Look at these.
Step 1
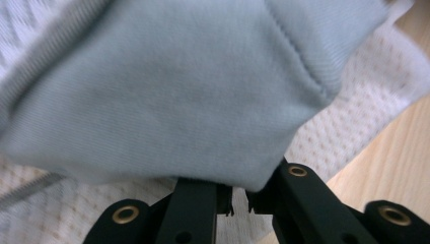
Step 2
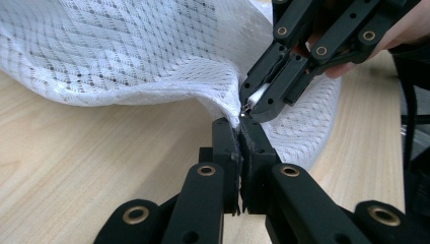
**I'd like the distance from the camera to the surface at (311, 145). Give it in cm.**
15.8

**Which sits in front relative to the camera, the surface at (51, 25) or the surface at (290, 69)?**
surface at (290, 69)

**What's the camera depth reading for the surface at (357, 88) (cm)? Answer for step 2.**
24.1

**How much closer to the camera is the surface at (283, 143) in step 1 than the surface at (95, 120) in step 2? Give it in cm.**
8.3

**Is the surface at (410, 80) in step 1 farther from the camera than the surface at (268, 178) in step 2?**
Yes.

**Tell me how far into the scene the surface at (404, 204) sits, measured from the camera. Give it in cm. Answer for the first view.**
11.4

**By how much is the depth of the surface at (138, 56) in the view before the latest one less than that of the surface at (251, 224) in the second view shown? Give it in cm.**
6.9

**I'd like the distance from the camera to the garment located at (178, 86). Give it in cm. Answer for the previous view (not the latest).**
6.7

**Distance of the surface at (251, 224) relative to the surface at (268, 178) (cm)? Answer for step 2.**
7.9

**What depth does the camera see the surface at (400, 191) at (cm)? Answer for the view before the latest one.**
11.6

